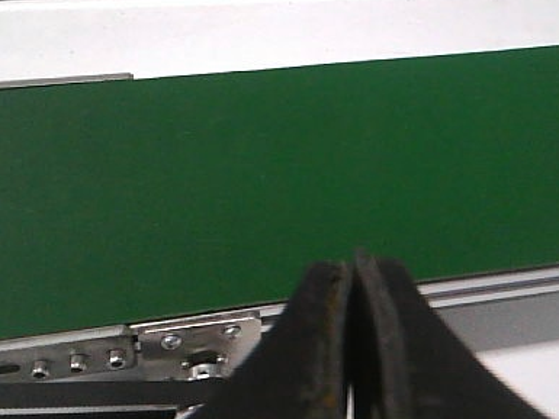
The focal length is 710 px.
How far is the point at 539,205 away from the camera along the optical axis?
33.5 cm

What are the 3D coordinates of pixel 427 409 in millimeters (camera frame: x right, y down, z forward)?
(15, 20, 72)

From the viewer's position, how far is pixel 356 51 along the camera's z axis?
1.697 feet

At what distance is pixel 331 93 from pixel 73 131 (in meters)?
0.14

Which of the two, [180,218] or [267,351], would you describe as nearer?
[267,351]

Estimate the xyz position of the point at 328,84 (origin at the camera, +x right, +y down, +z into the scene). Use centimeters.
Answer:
(2.7, -6.9, 39.0)

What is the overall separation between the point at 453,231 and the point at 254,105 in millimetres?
127

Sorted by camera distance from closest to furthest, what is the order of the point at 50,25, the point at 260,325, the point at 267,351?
the point at 267,351 → the point at 260,325 → the point at 50,25

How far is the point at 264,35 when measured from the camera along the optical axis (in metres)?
0.53

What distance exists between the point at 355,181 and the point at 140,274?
4.27 inches

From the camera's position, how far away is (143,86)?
38.9 cm

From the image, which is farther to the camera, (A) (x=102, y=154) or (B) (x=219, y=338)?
(A) (x=102, y=154)

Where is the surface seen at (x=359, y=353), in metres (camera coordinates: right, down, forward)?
(0.013, 0.022, 0.113)

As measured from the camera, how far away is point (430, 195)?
0.34 metres

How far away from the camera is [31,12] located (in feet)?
1.78

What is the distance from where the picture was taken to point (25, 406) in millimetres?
288

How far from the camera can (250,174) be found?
35.0 centimetres

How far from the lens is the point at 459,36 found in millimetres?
529

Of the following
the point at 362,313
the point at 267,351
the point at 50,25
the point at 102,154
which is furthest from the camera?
the point at 50,25

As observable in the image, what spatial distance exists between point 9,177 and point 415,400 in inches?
12.29

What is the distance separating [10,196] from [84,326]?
0.08 metres

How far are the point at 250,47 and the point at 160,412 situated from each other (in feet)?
0.96

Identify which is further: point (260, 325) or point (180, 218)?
point (180, 218)
